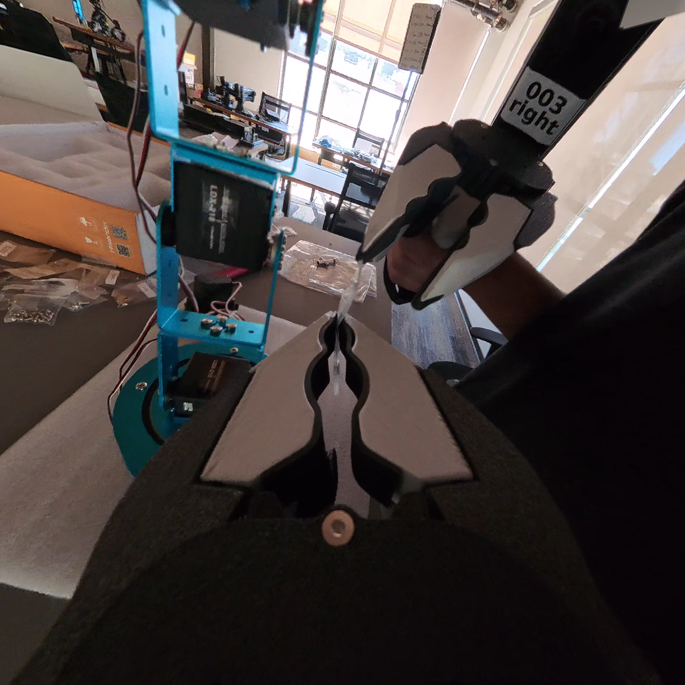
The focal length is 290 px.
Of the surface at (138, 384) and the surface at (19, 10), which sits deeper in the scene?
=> the surface at (19, 10)
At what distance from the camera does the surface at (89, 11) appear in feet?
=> approximately 12.1 feet
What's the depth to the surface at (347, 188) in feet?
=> approximately 7.1 feet
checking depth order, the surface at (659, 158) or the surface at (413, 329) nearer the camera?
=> the surface at (659, 158)
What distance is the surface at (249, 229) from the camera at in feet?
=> approximately 0.4 feet
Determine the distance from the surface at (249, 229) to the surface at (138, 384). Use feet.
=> approximately 0.5 feet
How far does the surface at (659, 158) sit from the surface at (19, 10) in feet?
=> approximately 15.9 feet
